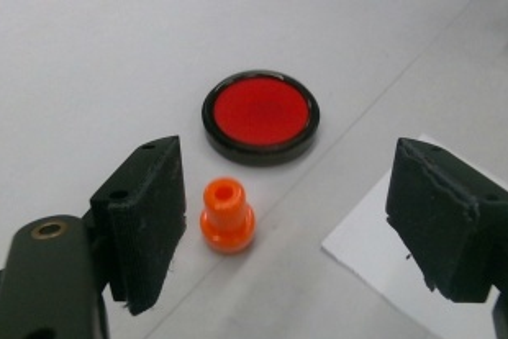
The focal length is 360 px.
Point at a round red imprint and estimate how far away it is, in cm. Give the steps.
Position in the image: (259, 108)
Edge pixels: (213, 111), (308, 111)
Apparent size = 308 − 213 = 95 px
Physical size ≈ 5.5 cm
Depth = focal length × physical size ÷ apparent size = 360 × 5.5 ÷ 95 = 20.8 cm
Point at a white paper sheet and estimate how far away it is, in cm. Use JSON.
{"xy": [364, 243], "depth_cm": 17.7}
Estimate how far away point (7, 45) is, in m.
0.253
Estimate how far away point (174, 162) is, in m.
0.104
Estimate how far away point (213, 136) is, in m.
0.197
